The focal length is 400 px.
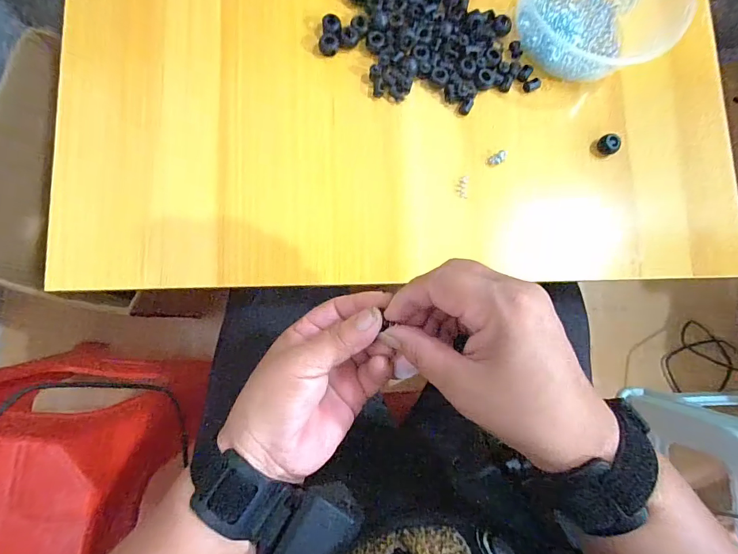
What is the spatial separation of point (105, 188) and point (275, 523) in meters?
0.281

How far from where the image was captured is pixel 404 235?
0.334m

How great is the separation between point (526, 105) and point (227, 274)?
0.992 feet

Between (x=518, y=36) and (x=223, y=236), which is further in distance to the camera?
(x=518, y=36)

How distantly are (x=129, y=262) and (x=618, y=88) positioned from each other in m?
0.454

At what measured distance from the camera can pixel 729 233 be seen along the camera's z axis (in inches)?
14.28

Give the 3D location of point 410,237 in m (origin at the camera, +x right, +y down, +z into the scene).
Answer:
(0.035, -0.033, 0.334)

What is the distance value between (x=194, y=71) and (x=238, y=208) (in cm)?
12.9

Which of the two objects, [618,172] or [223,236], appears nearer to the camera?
[223,236]

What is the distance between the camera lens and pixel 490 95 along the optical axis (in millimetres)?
359

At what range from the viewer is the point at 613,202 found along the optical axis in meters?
0.362

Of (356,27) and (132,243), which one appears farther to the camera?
(356,27)

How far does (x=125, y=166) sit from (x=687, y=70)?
1.686 ft

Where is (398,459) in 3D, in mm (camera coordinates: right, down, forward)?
(20, 123, 269)

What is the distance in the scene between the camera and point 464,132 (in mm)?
351

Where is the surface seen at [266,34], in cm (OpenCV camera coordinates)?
(-9.0, -21.2, 34.9)

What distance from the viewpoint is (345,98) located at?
348mm

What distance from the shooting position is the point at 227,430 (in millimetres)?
235

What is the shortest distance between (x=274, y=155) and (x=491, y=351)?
242 mm

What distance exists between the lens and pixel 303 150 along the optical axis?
336 millimetres

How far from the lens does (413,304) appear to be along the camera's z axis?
22.0 centimetres
